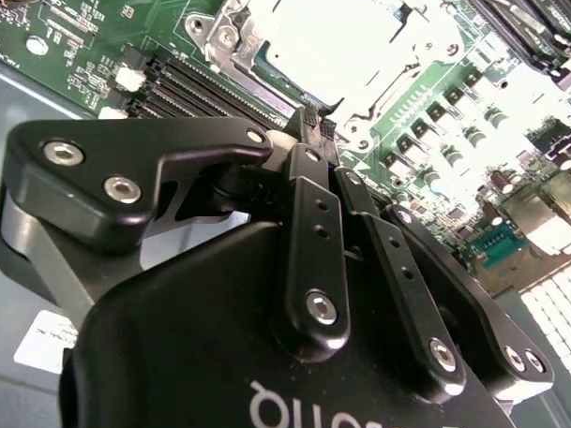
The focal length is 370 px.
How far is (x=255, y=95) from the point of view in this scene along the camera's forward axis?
0.554 feet

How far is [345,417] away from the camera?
63mm

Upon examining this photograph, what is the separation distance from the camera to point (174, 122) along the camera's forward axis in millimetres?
102

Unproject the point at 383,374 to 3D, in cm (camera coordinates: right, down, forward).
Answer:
(1.9, 3.2, 7.4)

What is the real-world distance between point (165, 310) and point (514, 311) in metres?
0.205

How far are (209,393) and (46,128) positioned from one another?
62 millimetres

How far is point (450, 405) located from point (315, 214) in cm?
5.1

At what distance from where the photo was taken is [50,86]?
0.166 metres

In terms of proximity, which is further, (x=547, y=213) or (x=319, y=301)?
(x=547, y=213)

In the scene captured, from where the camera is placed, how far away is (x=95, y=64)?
16.0cm

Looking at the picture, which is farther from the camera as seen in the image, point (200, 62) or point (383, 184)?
point (383, 184)

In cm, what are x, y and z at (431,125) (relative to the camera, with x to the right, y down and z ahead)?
(7.1, -4.3, 18.0)

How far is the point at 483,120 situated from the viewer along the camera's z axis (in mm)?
180

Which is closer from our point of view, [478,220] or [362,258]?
[362,258]

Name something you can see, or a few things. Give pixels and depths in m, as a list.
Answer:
- cpu cover (227, 36): 0.150 m

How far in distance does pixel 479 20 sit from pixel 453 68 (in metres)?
0.020

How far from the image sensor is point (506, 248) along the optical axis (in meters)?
0.219

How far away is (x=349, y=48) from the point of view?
152mm
